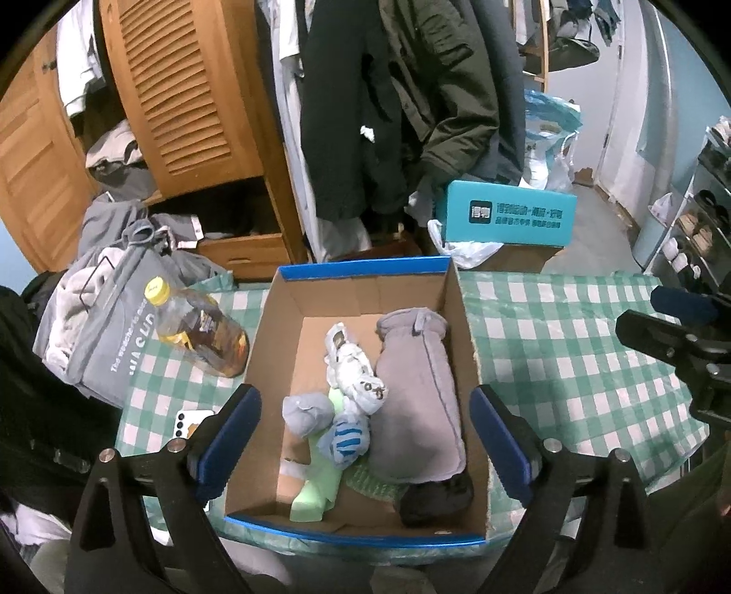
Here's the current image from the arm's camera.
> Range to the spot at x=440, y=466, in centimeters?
I'd estimate 24.1 cm.
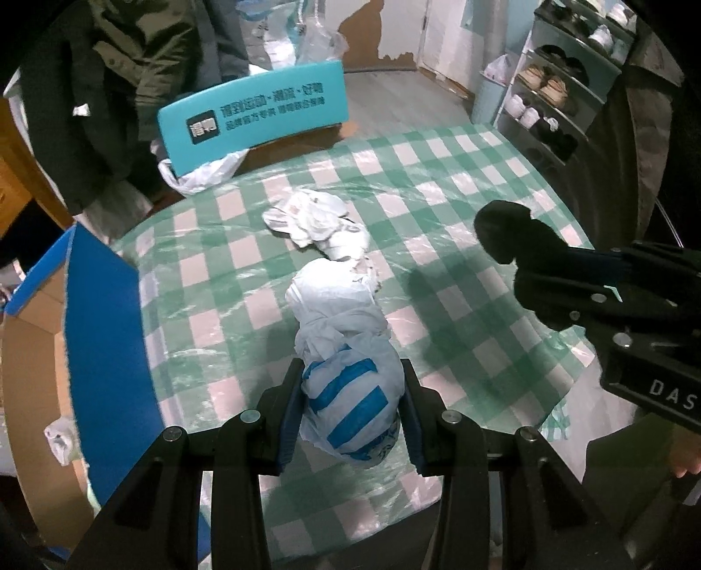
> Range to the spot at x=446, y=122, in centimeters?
I'd estimate 101.1 cm.
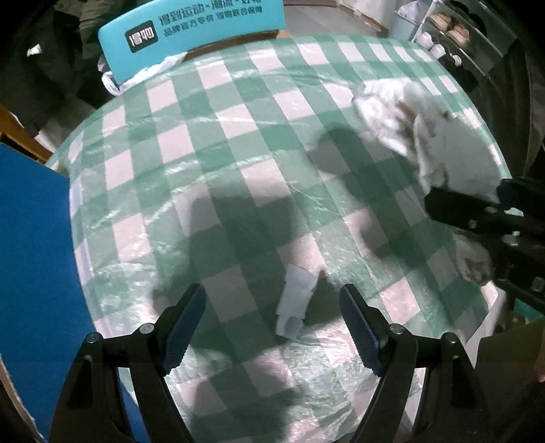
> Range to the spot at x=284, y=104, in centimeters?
I'd estimate 17.5 cm.
